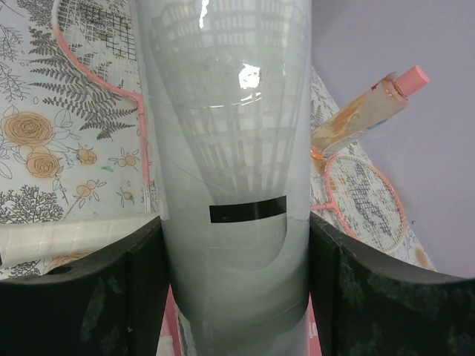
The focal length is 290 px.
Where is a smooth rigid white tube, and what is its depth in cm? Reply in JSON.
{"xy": [225, 63], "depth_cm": 8.4}
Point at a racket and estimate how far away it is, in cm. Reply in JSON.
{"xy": [365, 203], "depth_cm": 55.3}
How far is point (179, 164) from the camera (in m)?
0.09
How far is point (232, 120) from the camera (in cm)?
8.8
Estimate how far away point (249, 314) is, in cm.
10.6
